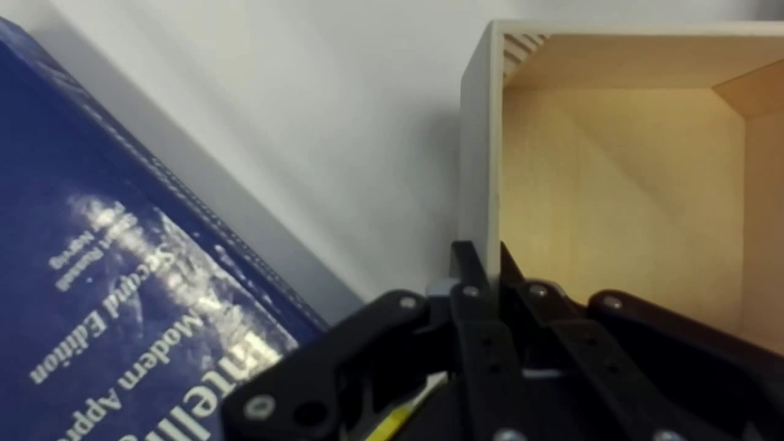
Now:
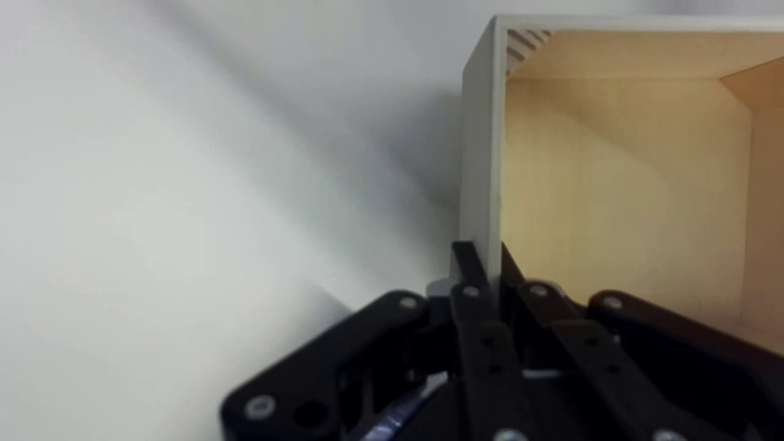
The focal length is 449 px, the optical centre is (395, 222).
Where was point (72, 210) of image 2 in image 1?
out of view
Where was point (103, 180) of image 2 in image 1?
out of view
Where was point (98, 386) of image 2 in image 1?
out of view
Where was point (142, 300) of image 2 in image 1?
out of view
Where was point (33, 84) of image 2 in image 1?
out of view
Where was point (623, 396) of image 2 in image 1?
on the gripper
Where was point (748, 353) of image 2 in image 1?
on the gripper
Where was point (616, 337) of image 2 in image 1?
on the gripper
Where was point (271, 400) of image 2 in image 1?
on the gripper
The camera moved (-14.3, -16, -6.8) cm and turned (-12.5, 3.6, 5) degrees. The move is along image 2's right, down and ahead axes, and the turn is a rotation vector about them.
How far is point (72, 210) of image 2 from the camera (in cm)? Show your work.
Same point in image 1: out of view, so can't triangulate
Estimated depth ≈ 19.8 cm
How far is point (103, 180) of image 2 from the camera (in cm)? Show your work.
Same point in image 1: out of view, so can't triangulate
Estimated depth ≈ 19.8 cm
